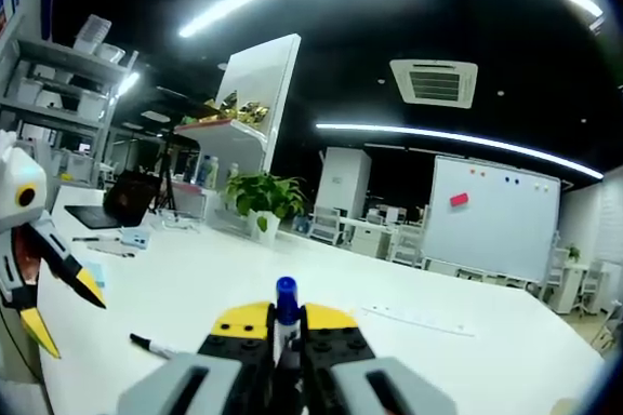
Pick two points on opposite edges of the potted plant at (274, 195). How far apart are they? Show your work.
Actual size: about 29.0 cm
Edge pixels: (244, 215), (296, 182)
Size in pixels = sqrt((296 - 244)^2 + (215 - 182)^2) = 62 px
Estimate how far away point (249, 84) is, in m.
1.495
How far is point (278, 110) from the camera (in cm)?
134.2
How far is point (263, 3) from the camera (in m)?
1.725
